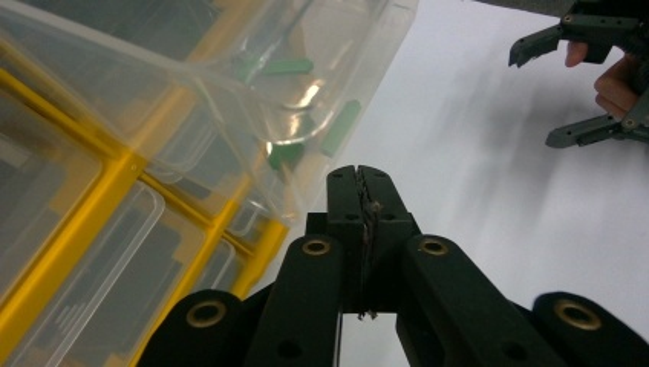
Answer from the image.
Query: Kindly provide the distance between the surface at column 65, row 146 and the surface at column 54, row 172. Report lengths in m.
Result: 0.010 m.
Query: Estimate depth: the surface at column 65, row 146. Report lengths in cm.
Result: 11.6 cm.
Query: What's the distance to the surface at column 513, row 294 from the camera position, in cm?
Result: 29.4 cm.
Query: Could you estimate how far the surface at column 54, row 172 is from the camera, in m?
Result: 0.116 m.
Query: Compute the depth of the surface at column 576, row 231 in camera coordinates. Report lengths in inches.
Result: 12.2 in.
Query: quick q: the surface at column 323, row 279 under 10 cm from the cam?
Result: Yep.
